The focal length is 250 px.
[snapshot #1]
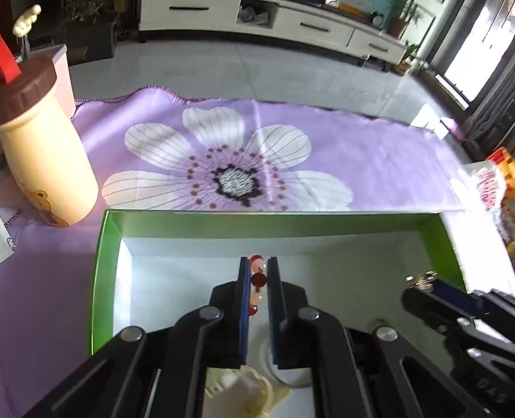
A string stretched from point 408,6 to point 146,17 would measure 209 centimeters.
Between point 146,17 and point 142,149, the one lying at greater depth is point 146,17.
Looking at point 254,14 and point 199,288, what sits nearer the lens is point 199,288.
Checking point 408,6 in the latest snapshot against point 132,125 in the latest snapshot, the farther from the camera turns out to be point 408,6 in the latest snapshot.
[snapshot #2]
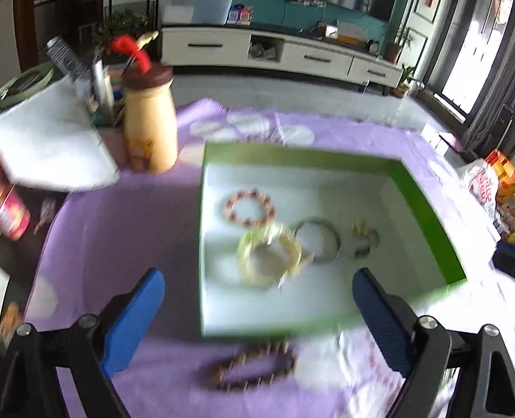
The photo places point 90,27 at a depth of 203 centimeters.
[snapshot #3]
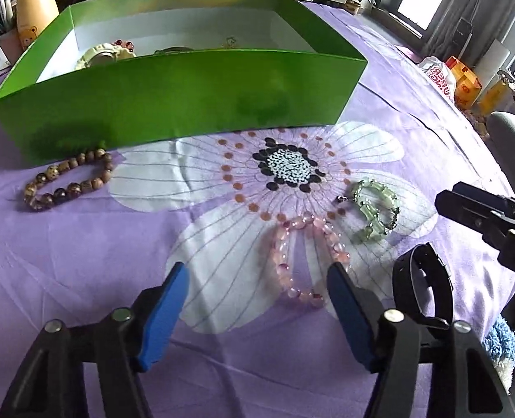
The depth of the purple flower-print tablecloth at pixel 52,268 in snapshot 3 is 12 centimeters.
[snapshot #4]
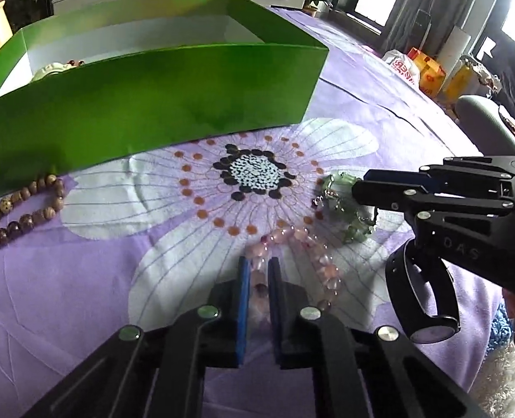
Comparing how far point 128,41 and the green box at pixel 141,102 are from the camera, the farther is point 128,41.
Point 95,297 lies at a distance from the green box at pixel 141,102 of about 11 centimeters.
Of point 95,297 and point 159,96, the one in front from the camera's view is point 95,297.
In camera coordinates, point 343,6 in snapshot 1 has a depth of 139 centimeters.
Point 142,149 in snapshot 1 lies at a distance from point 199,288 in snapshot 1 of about 16 centimeters.
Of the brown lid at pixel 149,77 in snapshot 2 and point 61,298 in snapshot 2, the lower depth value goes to point 61,298 in snapshot 2.
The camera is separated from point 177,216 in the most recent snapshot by 14 centimeters.
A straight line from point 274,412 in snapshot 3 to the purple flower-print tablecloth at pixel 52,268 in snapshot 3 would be 16 centimeters long.
